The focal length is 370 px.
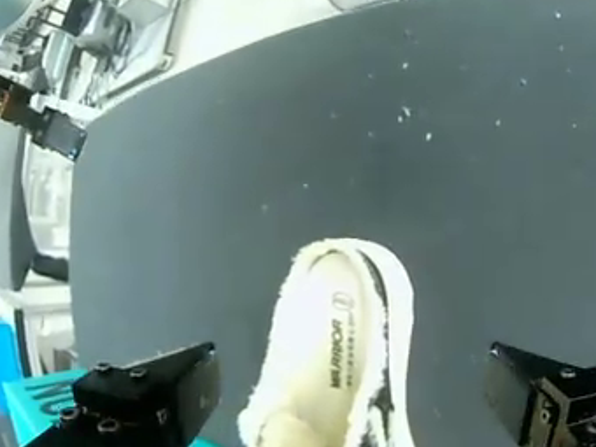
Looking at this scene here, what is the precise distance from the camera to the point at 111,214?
454mm

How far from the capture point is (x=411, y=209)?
0.240 meters

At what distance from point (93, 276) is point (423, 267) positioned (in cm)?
45.8

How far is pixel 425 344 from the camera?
0.754 feet

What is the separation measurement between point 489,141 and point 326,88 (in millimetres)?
134

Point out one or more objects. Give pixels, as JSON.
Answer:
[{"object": "sneaker", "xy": [335, 409]}]

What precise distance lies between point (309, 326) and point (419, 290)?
0.077m

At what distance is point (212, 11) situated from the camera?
4.889 feet

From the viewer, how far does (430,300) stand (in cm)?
23.0

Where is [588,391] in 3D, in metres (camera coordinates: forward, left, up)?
(0.056, -0.062, -0.038)

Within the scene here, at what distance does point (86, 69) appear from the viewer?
2246mm

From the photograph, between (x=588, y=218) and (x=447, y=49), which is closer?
(x=588, y=218)

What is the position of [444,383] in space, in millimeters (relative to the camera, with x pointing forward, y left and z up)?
(220, -96, -109)

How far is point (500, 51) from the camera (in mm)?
208

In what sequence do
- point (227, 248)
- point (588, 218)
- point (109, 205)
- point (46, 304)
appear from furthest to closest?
point (46, 304) > point (109, 205) > point (227, 248) > point (588, 218)

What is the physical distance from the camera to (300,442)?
7.25 inches

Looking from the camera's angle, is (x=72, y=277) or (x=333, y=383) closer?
(x=333, y=383)

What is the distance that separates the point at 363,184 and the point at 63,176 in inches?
103.02
